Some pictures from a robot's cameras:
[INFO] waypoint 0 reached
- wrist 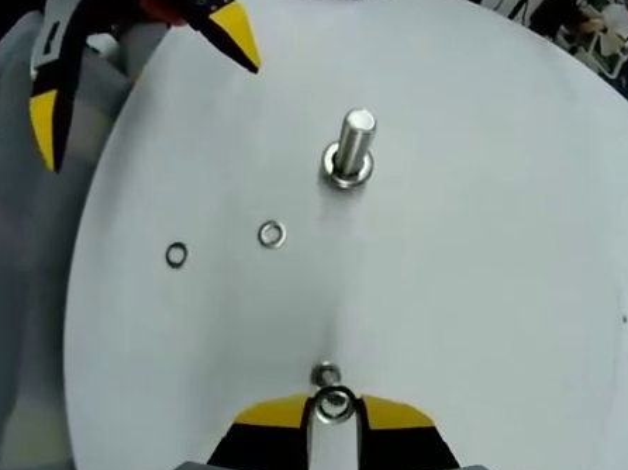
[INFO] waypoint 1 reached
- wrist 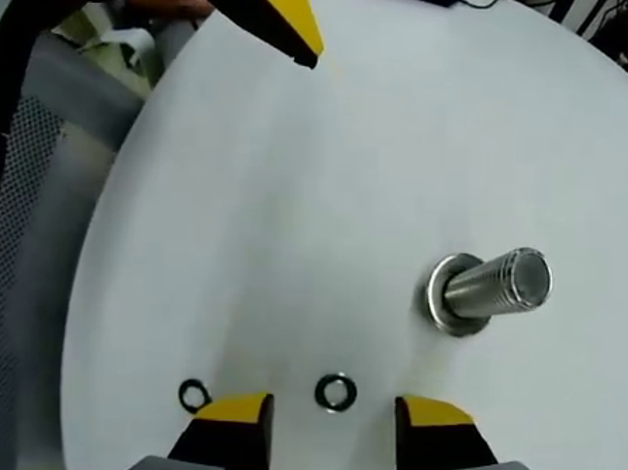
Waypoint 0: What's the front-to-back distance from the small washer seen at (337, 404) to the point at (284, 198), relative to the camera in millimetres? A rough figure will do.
93 mm.
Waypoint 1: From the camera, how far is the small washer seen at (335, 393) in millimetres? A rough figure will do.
121 mm.
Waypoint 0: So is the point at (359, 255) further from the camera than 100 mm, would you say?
Yes.
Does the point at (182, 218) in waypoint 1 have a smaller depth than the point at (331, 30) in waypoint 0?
Yes.
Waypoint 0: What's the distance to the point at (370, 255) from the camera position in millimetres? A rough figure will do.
202 mm.
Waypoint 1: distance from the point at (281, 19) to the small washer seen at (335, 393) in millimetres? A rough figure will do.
142 mm.
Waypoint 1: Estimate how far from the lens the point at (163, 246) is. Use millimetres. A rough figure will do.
148 mm.
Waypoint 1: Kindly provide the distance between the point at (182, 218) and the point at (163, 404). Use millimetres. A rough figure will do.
100 mm.
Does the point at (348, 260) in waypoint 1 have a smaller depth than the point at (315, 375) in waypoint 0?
Yes.
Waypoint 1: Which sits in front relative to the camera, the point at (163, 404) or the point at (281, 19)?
The point at (281, 19).
